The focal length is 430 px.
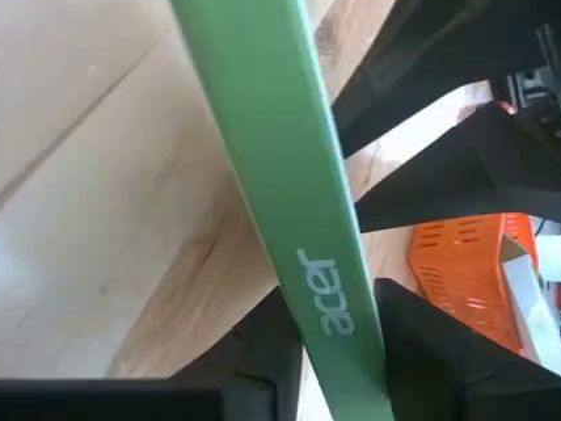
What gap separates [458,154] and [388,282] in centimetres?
6.7

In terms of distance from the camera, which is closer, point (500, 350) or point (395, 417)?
point (500, 350)

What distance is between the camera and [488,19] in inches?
3.77

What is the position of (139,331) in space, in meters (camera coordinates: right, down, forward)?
(-0.038, 0.032, 0.115)

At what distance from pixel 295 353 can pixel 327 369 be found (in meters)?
0.01

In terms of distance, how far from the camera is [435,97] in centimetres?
11.4

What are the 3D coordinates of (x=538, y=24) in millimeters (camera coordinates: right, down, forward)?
(60, -43, 97)

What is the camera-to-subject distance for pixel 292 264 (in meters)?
0.07

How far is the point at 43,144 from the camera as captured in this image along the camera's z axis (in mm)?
99

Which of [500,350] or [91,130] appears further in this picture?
[91,130]

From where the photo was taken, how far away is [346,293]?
76 mm

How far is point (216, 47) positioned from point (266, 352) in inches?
1.78

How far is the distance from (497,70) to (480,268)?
0.15m

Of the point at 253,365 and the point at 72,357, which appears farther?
the point at 72,357

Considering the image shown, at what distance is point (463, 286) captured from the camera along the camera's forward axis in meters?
0.24

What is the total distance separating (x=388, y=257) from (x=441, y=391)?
0.18 m

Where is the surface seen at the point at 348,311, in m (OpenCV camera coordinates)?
(0.013, 0.019, 0.078)

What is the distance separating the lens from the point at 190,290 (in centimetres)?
13.0

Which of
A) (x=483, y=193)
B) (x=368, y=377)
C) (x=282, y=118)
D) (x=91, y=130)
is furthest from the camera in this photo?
(x=483, y=193)

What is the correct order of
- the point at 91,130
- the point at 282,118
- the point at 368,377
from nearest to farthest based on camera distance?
the point at 282,118 < the point at 368,377 < the point at 91,130

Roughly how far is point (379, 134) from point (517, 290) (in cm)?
15.2

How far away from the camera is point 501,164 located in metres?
0.13

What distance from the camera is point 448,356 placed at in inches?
2.54
